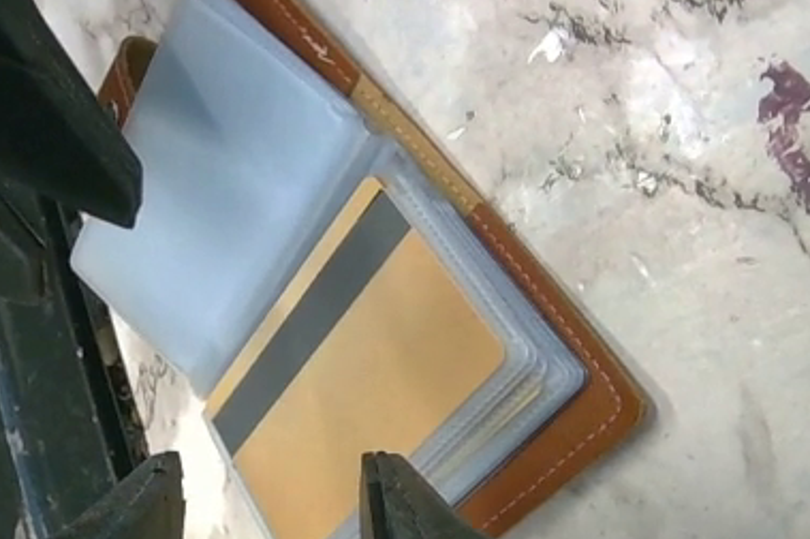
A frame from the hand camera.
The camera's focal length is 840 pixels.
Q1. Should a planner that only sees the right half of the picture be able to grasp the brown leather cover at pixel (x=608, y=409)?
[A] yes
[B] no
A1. A

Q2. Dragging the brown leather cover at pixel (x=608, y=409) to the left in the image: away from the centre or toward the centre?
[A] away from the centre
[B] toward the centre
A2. B

